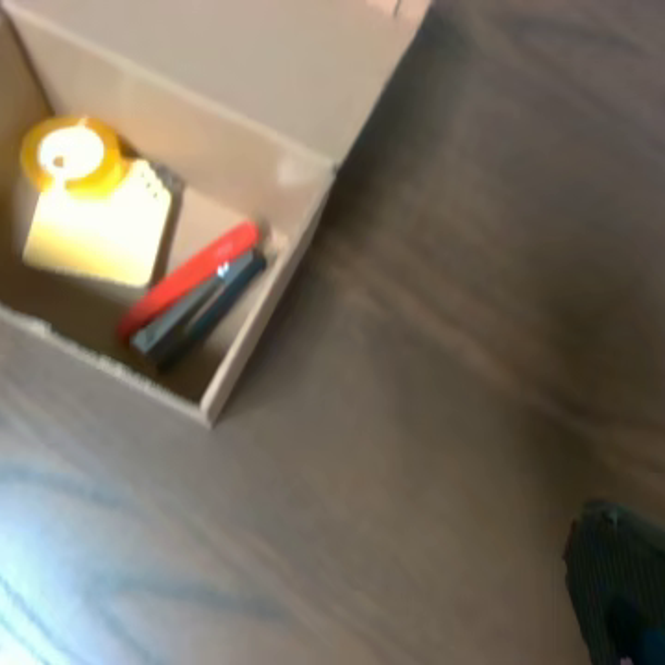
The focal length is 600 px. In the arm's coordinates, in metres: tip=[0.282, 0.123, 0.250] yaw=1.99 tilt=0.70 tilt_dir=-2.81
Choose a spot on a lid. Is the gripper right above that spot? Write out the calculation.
Lid: at (287, 58)
Going straight down, the gripper lands at: (242, 508)
Gap right in the image ≈ 0.017 m
Gap up in the image ≈ 0.222 m
Image right, in the arm's axes = (cos(yaw), sin(yaw)) = (cos(1.99), sin(1.99)) = (-0.407, 0.913)
Image up, in the arm's axes = (-sin(yaw), cos(yaw)) = (-0.913, -0.407)
Move = gap right · image right + gap up · image up = 0.017 · (-0.407, 0.913) + 0.222 · (-0.913, -0.407) = (-0.210, -0.075) m
Target = tip + move = (0.282, 0.123) + (-0.210, -0.075) = (0.072, 0.048) m
Distance to move = √((-0.210)² + (-0.075)²) = 0.223 m
Lined up (within 0.02 m)? 0.223 ≥ 0.02, so no
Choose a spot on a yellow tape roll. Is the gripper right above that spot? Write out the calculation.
Yellow tape roll: at (74, 159)
Going straight down, the gripper lands at: (242, 508)
Gap right in the image ≈ -0.105 m
Gap up in the image ≈ 0.200 m
Image right, in the arm's axes = (cos(yaw), sin(yaw)) = (cos(1.99), sin(1.99)) = (-0.407, 0.913)
Image up, in the arm's axes = (-sin(yaw), cos(yaw)) = (-0.913, -0.407)
Move = gap right · image right + gap up · image up = -0.105 · (-0.407, 0.913) + 0.200 · (-0.913, -0.407) = (-0.140, -0.177) m
Target = tip + move = (0.282, 0.123) + (-0.140, -0.177) = (0.142, -0.054) m
Distance to move = √((-0.140)² + (-0.177)²) = 0.226 m
Lined up (within 0.02 m)? 0.226 ≥ 0.02, so no
